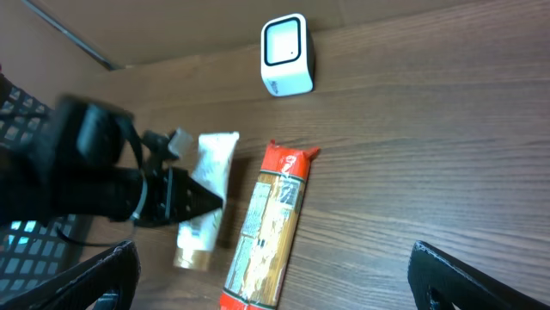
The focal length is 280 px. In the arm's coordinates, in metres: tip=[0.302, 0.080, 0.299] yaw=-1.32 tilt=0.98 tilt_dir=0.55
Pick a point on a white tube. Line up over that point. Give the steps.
White tube: pixel (198, 232)
Where the gripper would land: (371, 288)
Offset right in the picture ≈ -0.224 m
Offset up in the picture ≈ 0.071 m
Picture right, in the arm's axes = (cos(yaw), sin(yaw)) = (cos(-1.32), sin(-1.32)) = (0.248, -0.969)
Picture up, in the arm's axes = (-sin(yaw), cos(yaw)) = (0.969, 0.248)
Move = offset right × picture right + offset up × picture up = -0.224 × (0.248, -0.969) + 0.071 × (0.969, 0.248) = (0.013, 0.235) m
Goal = tip + move = (0.302, 0.080) + (0.013, 0.235) = (0.315, 0.315) m
Length of the move = √(0.013² + 0.235²) = 0.235 m
Lined up before the move (within 0.02 m)? 0.235 ≥ 0.02, so no
